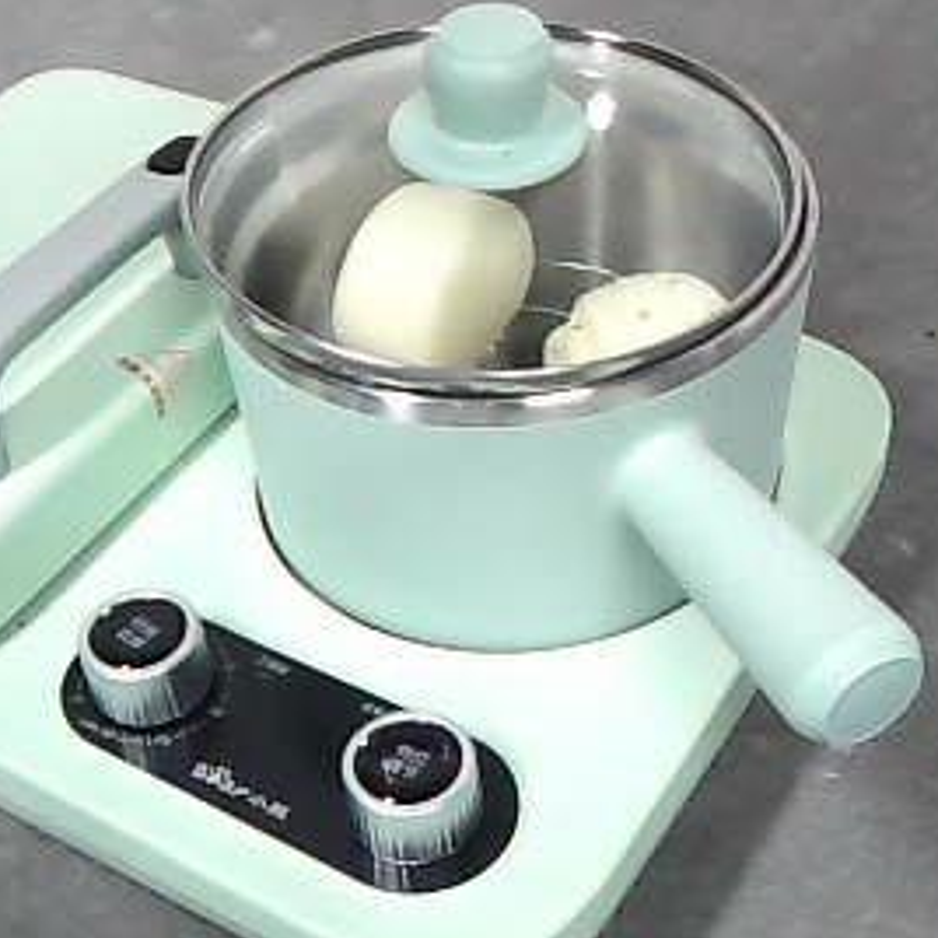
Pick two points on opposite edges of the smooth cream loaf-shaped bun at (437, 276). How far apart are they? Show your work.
Real size ≈ 5.2 cm
Opposite edges: (347, 254), (523, 298)
Size in the image = √((523 − 347)² + (298 − 254)²) = 181 px
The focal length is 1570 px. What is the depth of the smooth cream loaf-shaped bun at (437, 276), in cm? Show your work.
Depth = focal length × real size / size in the image = 1570 × 5.2 / 181 = 45.1 cm
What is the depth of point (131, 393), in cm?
46.7
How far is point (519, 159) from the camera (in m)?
0.377
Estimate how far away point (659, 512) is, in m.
0.369
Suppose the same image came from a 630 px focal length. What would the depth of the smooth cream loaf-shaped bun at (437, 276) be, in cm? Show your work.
Depth = focal length × real size / size in the image = 630 × 5.2 / 181 = 18.1 cm
